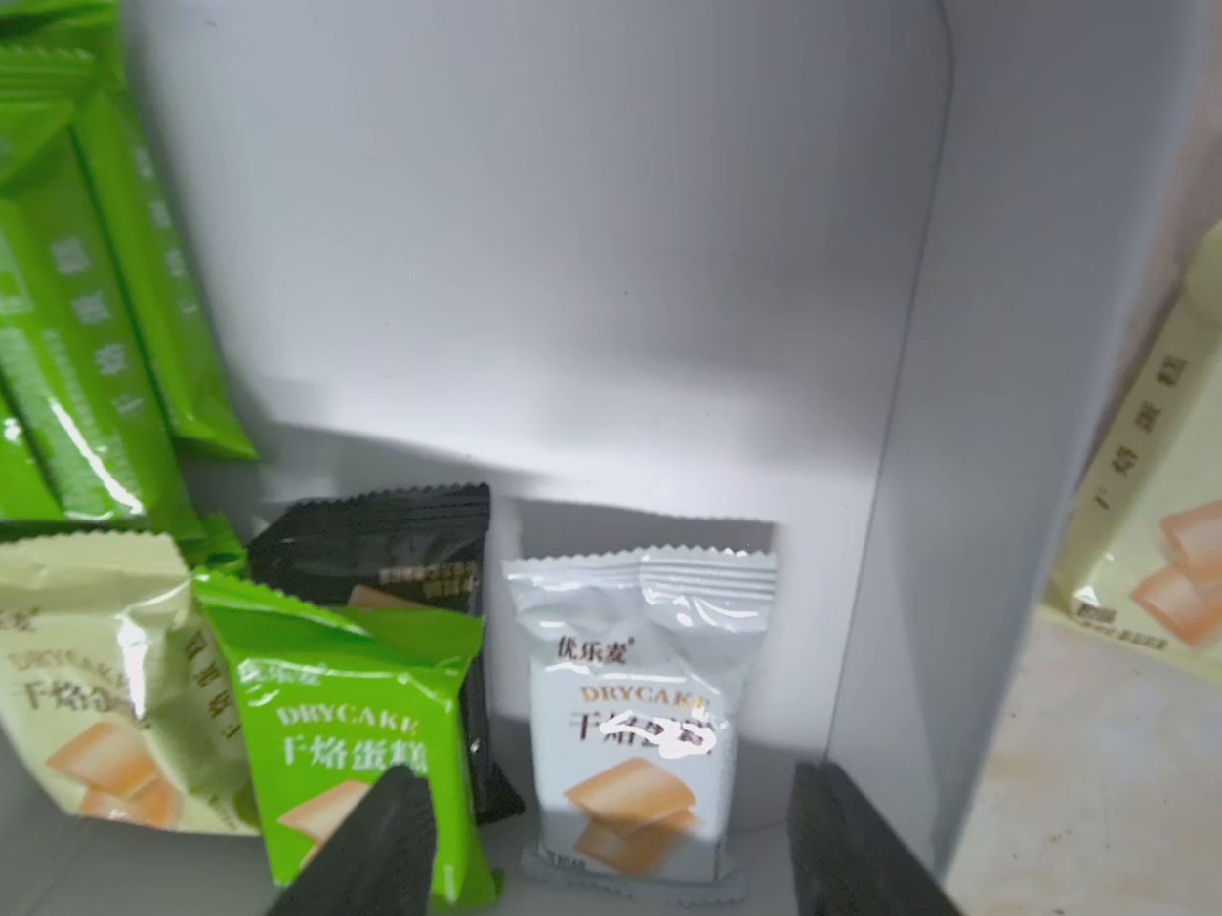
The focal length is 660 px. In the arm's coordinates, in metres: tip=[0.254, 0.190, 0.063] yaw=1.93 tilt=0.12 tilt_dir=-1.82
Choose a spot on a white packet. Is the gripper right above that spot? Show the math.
White packet: at (634, 695)
Going straight down, the gripper lands at: (639, 577)
Gap right in the image: about 0.000 m
Gap up in the image: about -0.023 m
Image right, in the arm's axes = (cos(yaw), sin(yaw)) = (cos(1.93), sin(1.93)) = (-0.352, 0.936)
Image up, in the arm's axes = (-sin(yaw), cos(yaw)) = (-0.936, -0.352)
Move = gap right * image right + gap up * image up = 0.000 * (-0.352, 0.936) + (-0.023) * (-0.936, -0.352) = (0.022, 0.008) m
Target = tip + move = (0.254, 0.190) + (0.022, 0.008) = (0.276, 0.198) m
Length of the move = sqrt(0.022^2 + 0.008^2) = 0.023 m
Lined up (within 0.02 m)? 0.023 >= 0.02, so no
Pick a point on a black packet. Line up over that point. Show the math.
Black packet: at (379, 540)
Going straight down, the gripper lands at: (639, 577)
Gap right in the image: about -0.053 m
Gap up in the image: about 0.006 m
Image right, in the arm's axes = (cos(yaw), sin(yaw)) = (cos(1.93), sin(1.93)) = (-0.352, 0.936)
Image up, in the arm's axes = (-sin(yaw), cos(yaw)) = (-0.936, -0.352)
Move = gap right * image right + gap up * image up = -0.053 * (-0.352, 0.936) + 0.006 * (-0.936, -0.352) = (0.013, -0.052) m
Target = tip + move = (0.254, 0.190) + (0.013, -0.052) = (0.267, 0.138) m
Length of the move = sqrt(0.013^2 + (-0.052)^2) = 0.054 m
Lined up already (within 0.02 m)? 0.054 >= 0.02, so no
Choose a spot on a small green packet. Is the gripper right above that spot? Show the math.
Small green packet: at (350, 695)
Going straight down, the gripper lands at: (639, 577)
Gap right in the image: about -0.050 m
Gap up in the image: about -0.009 m
Image right, in the arm's axes = (cos(yaw), sin(yaw)) = (cos(1.93), sin(1.93)) = (-0.352, 0.936)
Image up, in the arm's axes = (-sin(yaw), cos(yaw)) = (-0.936, -0.352)
Move = gap right * image right + gap up * image up = -0.050 * (-0.352, 0.936) + (-0.009) * (-0.936, -0.352) = (0.026, -0.044) m
Target = tip + move = (0.254, 0.190) + (0.026, -0.044) = (0.280, 0.146) m
Length of the move = sqrt(0.026^2 + (-0.044)^2) = 0.051 m
Lined up (within 0.02 m)? 0.051 >= 0.02, so no
